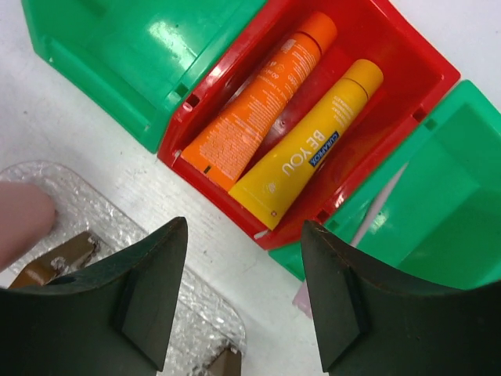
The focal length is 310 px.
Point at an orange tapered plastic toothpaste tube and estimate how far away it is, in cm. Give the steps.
Position in the image: (221, 152)
Edge pixels: (204, 173), (328, 17)
Size in the image = √((328 − 204)² + (173 − 17)²) = 199 px
Actual size ≈ 14.8 cm
Depth = focal length × actual size ÷ size in the image = 310 × 14.8 ÷ 199 = 23.1 cm
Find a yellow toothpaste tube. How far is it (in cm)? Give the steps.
Position in the image: (267, 191)
Edge pixels: (249, 212), (375, 65)
Size in the image = √((375 − 249)² + (212 − 65)²) = 194 px
Actual size ≈ 14.7 cm
Depth = focal length × actual size ÷ size in the image = 310 × 14.7 ÷ 194 = 23.5 cm
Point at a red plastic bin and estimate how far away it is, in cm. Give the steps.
Position in the image: (376, 34)
Edge pixels: (233, 44), (374, 168)
Size in the image = √((374 − 233)² + (168 − 44)²) = 188 px
Actual size ≈ 11.9 cm
Depth = focal length × actual size ÷ size in the image = 310 × 11.9 ÷ 188 = 19.6 cm
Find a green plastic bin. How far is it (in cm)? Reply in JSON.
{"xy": [136, 55], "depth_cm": 26.1}
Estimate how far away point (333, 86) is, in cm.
24.2
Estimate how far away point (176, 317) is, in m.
0.301
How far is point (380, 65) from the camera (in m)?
0.228
